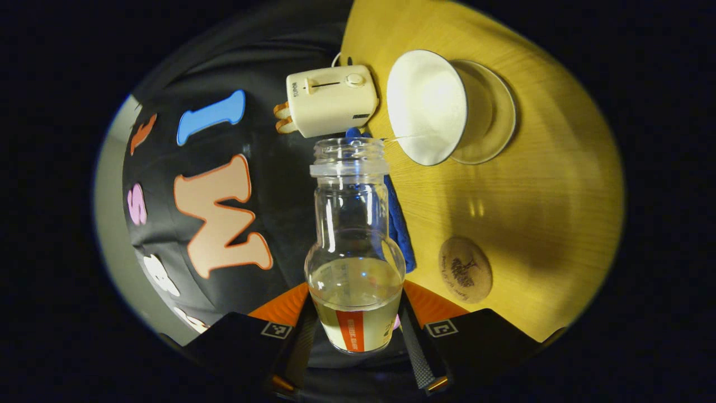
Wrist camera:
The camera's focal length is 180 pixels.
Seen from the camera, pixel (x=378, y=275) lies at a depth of 8.6cm.
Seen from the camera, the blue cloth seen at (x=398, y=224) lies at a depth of 30.0cm.
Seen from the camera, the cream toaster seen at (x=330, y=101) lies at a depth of 23.4cm.
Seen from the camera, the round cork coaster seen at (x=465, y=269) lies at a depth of 16.5cm.
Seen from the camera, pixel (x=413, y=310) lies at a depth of 8.7cm.
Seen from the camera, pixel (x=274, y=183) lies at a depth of 43.6cm.
